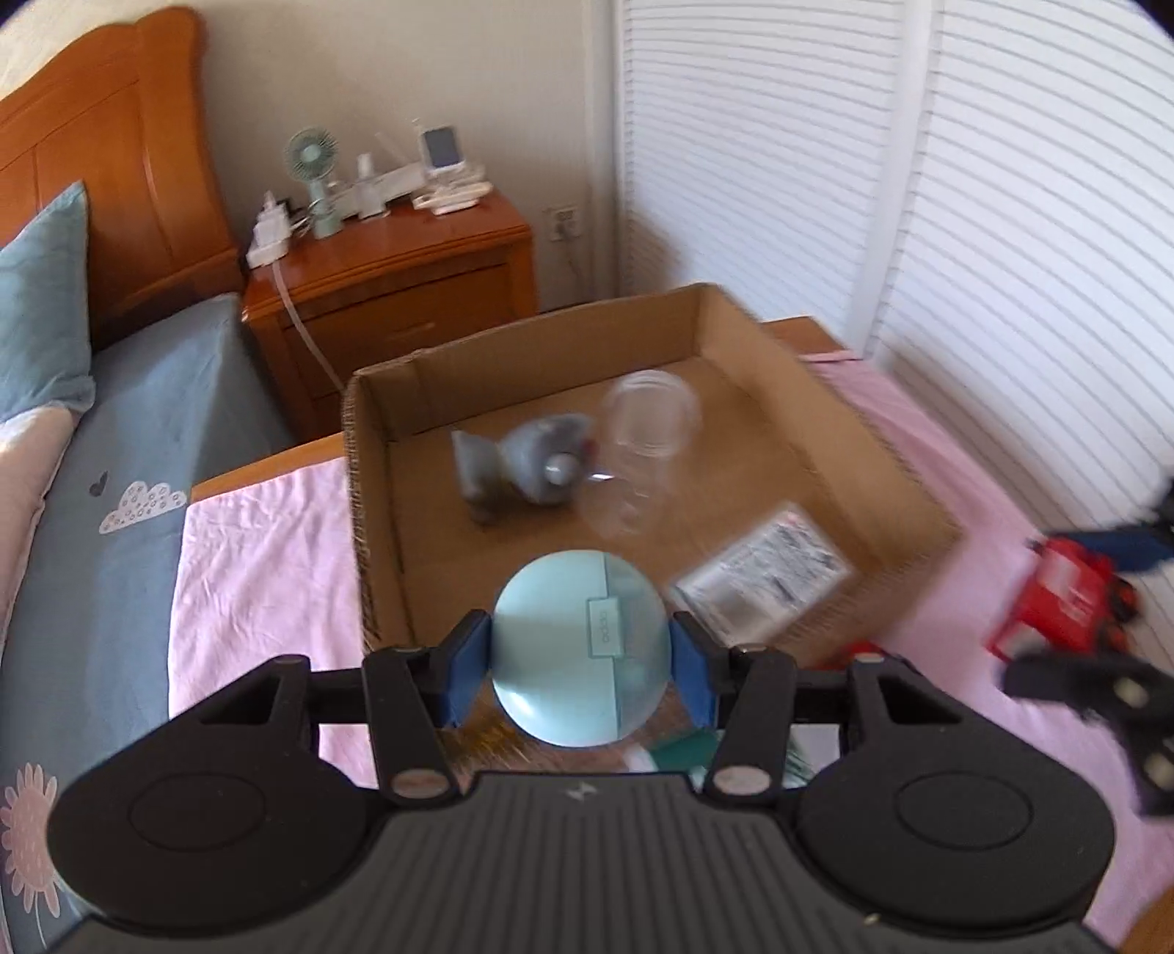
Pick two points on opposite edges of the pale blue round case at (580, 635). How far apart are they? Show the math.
True span ~ 5.4 cm
Endpoints: (580, 550), (580, 748)
Span in the image = 748 - 550 = 198 px
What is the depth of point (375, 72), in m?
0.78
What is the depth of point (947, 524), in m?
0.21
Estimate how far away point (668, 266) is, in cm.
109.8
